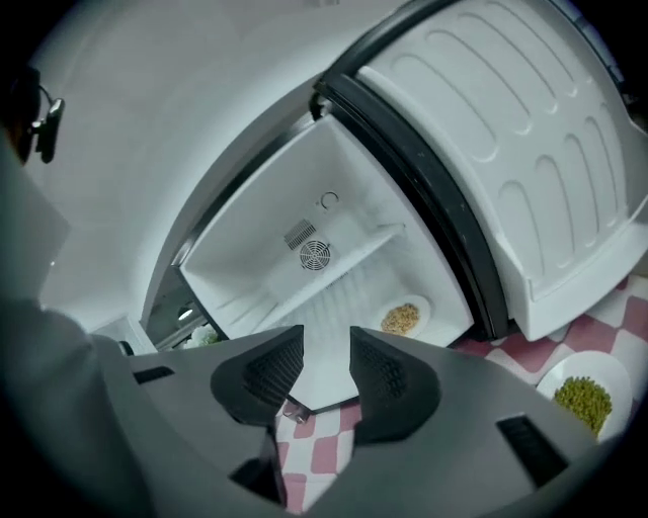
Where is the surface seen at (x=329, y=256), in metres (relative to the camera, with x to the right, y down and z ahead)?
(0.013, 0.002, 0.402)

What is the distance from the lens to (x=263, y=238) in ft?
1.306

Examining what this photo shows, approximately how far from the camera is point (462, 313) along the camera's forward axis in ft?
0.663

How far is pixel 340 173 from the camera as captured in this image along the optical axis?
301mm

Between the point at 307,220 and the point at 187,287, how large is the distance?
318mm

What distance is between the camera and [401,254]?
12.71 inches

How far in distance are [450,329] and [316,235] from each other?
0.366 m

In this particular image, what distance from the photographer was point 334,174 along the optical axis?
331 millimetres

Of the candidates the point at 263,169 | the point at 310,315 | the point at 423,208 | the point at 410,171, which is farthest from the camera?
the point at 310,315

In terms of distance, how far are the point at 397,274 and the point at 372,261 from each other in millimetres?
82

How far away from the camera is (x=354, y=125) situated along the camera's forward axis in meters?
0.153

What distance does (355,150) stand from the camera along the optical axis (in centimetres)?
18.2

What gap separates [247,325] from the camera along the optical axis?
29.2cm

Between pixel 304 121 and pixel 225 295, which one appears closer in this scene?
pixel 304 121

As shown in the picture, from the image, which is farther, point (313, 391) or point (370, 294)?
point (370, 294)

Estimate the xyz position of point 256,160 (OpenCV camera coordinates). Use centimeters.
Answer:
(-9.8, -13.7, 18.9)

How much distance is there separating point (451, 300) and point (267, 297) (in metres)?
0.428

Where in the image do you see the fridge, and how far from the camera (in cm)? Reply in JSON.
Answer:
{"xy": [402, 318], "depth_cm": 31.1}
